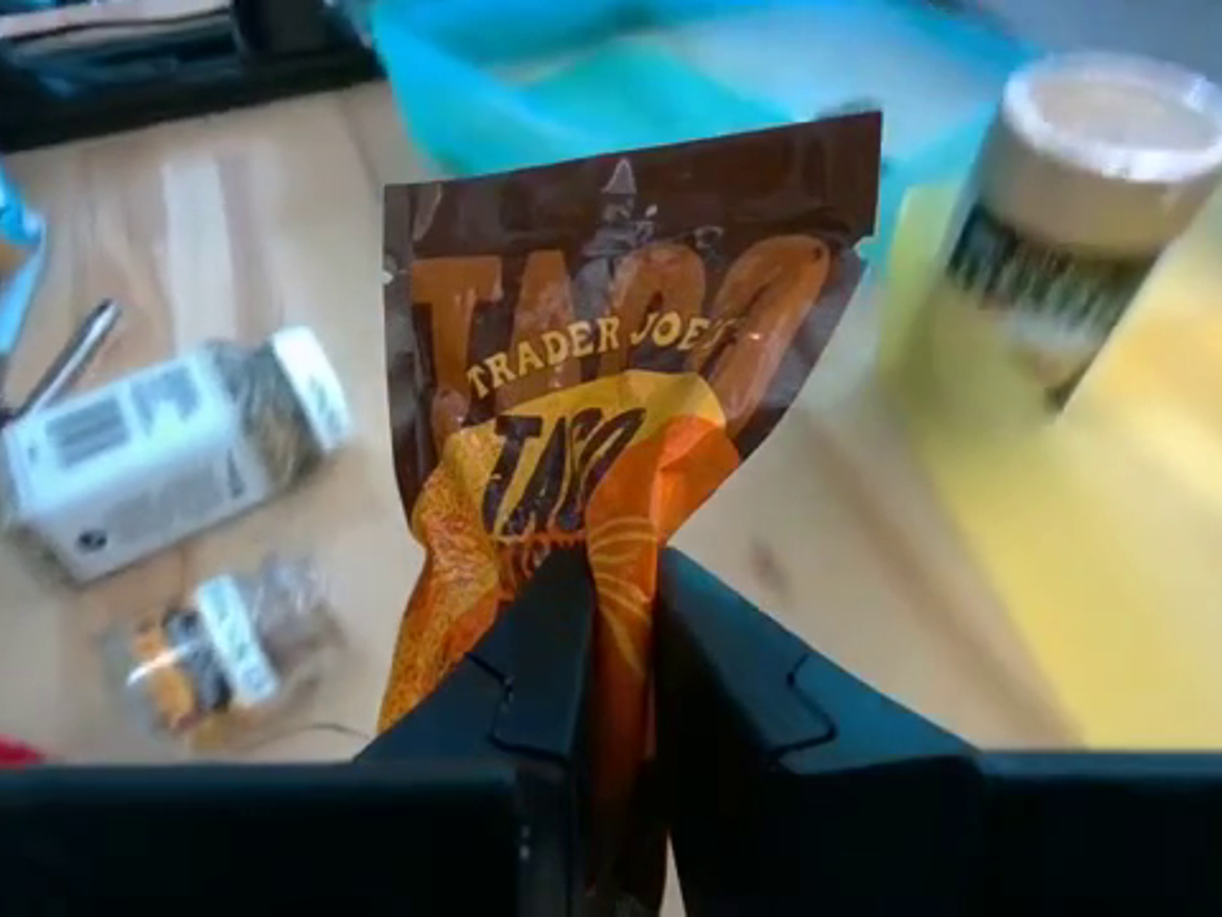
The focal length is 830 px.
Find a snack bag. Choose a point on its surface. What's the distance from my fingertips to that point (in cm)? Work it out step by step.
Where the fingertips would meet: at (633, 595), depth ≈ 10.9 cm
Snack bag: at (619, 284), depth ≈ 10.7 cm
Forward = object depth − fingertip depth = 10.7 − 10.9 = -0.2 cm
Right of the fingertips ≈ -0.2 cm
Down from the fingertips ≈ -4.0 cm
Distance = √(forward² + right² + down²) = √((-0.2)² + (-0.2)² + (-4.0)²) = 4.0 cm
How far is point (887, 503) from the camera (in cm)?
27.9
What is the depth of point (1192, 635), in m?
0.244
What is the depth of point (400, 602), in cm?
25.9
